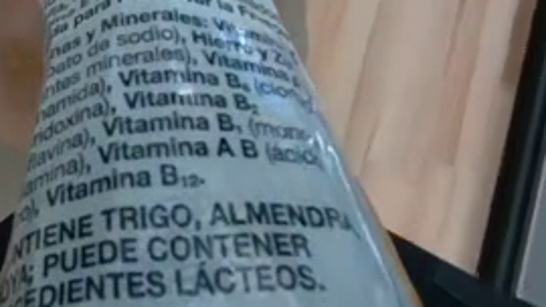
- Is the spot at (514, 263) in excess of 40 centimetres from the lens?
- yes
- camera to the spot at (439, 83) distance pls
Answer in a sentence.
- The scene depth at the spot at (439, 83) is 53.1 centimetres.
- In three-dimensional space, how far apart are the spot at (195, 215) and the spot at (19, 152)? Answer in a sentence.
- Measured point to point, the spot at (195, 215) and the spot at (19, 152) are 36.0 centimetres apart.
